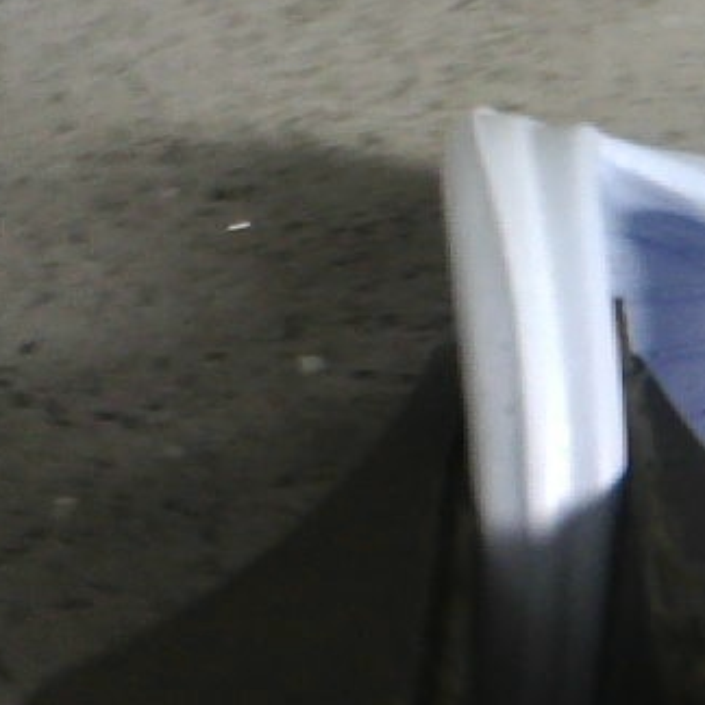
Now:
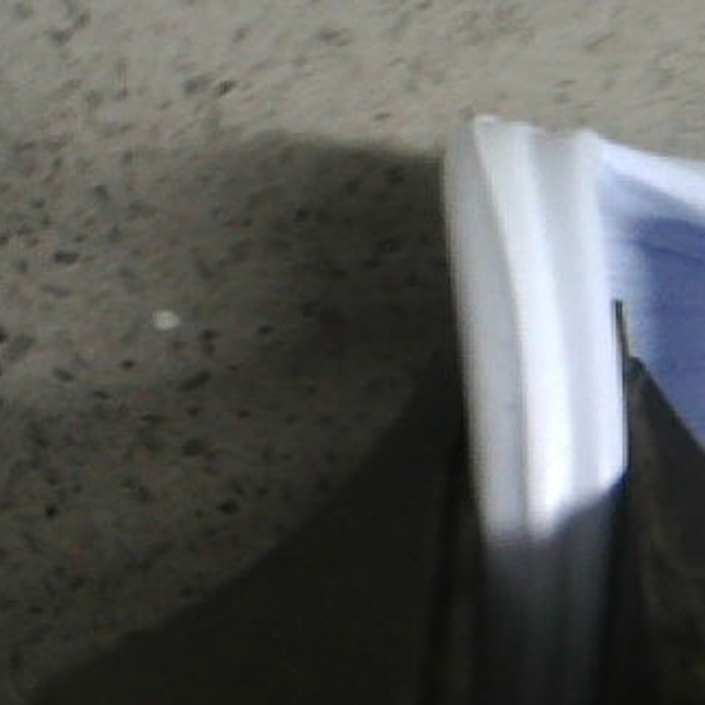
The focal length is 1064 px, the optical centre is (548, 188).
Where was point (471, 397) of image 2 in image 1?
on the gripper
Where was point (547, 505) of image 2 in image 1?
moved
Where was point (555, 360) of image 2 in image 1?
moved
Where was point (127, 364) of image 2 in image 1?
hidden
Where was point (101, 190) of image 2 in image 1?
hidden
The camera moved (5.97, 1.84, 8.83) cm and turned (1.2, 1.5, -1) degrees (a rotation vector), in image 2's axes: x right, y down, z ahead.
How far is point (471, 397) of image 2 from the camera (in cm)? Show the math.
In image 1: it moves with the camera, so can't triangulate
Depth ≈ 10.4 cm
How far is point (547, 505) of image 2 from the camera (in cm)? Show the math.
In image 1: it moved, so can't triangulate
Depth ≈ 9.6 cm
